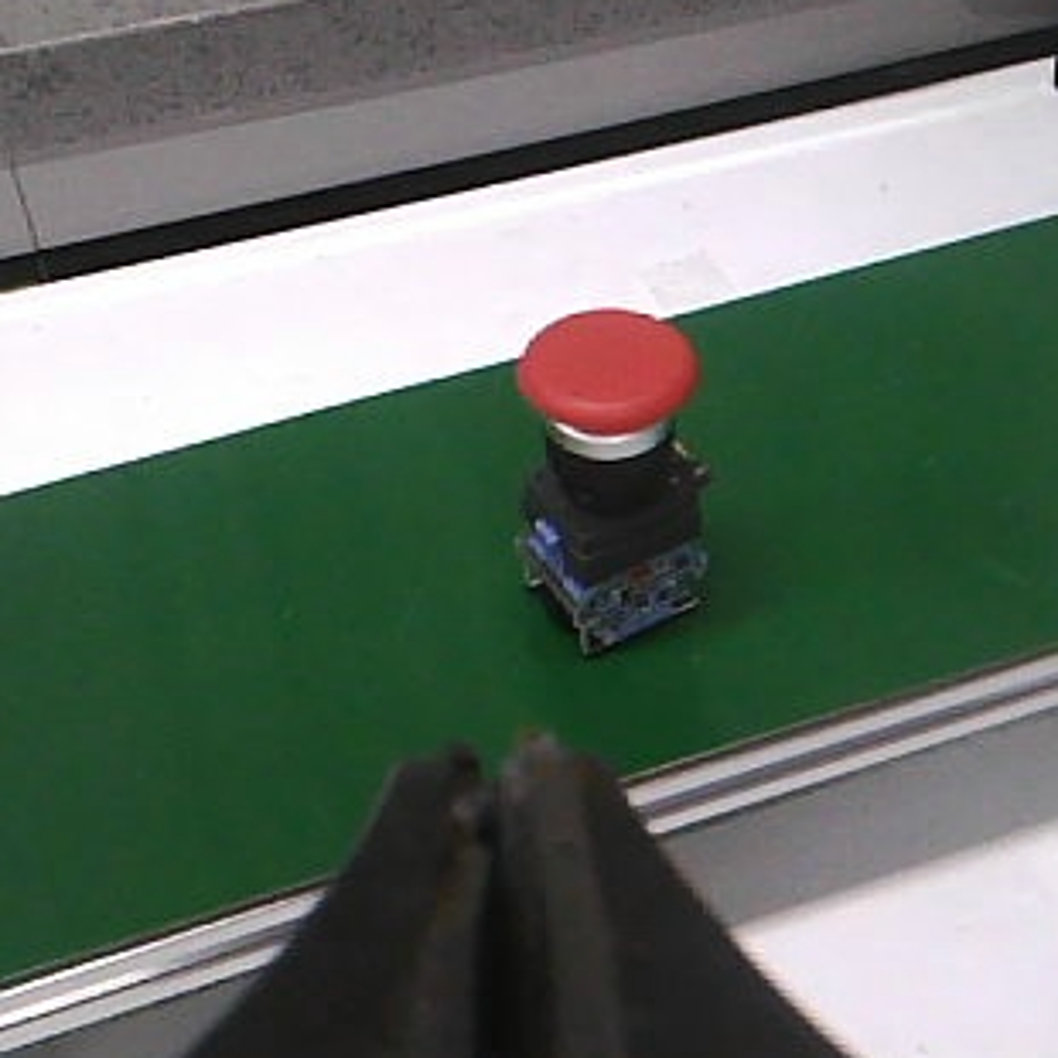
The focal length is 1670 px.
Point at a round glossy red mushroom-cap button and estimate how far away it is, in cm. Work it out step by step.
Pixel: (602, 370)
Edges: (520, 373), (697, 373)
Apparent size = 697 - 520 = 177 px
Real size ≈ 3.7 cm
Distance from the camera = focal length · real size / apparent size = 1670 · 3.7 / 177 = 34.9 cm
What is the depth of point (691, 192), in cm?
64.8
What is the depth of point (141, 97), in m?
0.587
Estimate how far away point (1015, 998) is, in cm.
39.3
